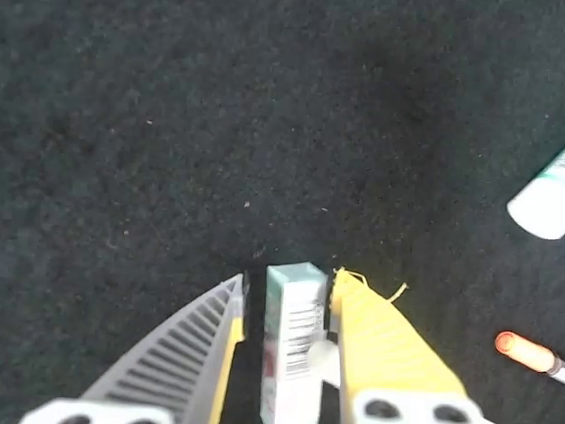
(1) What is the Euclidean distance between the barcode located at 294,311 and the surface at 450,165?
Solution: 8.4 cm
(2) What is the Euclidean distance between the surface at 51,16 and the surface at 429,86?
Solution: 12.0 cm
(3) What is the Euclidean distance between the surface at 305,95 and the surface at 180,99?
Solution: 4.0 cm
(4) What is the Euclidean distance between the surface at 309,167 and the surface at 289,362?
Solution: 6.4 cm
(5) Checking: how far is the barcode located at 294,311 from my camera right now?
Solution: 12.7 cm
(6) For this image, determine the depth of the surface at 429,86.
Solution: 14.7 cm
